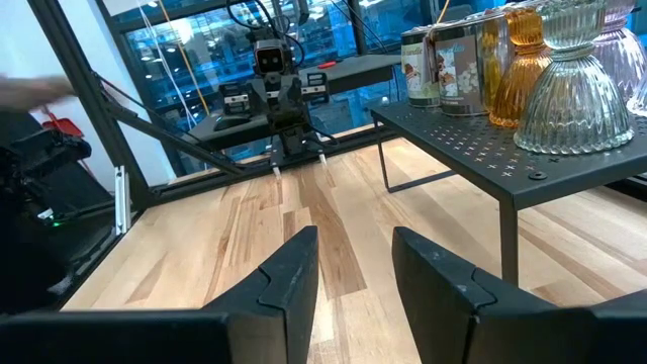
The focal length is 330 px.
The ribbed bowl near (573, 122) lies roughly eighteen centimetres from the fingertips.
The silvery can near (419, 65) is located thirty-one centimetres from the end effector's fingertips.
